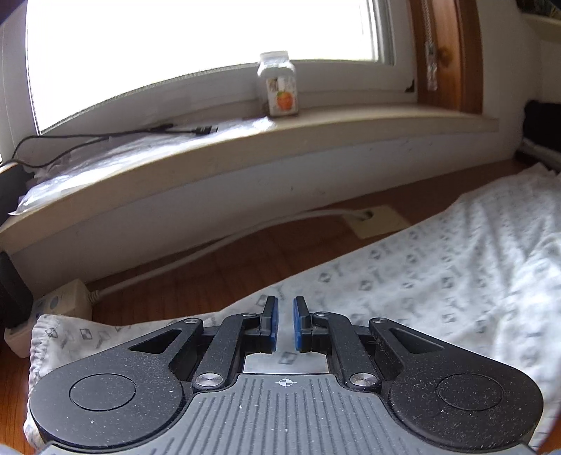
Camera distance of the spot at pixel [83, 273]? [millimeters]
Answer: 219 mm.
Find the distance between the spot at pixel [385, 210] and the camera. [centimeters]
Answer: 30.2 cm.
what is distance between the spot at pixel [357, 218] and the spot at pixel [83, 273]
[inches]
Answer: 12.4 in.
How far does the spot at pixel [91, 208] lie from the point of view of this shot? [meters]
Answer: 0.177 m.
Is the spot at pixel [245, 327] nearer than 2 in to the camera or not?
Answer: Nope.
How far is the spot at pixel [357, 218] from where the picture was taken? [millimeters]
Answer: 293 mm.
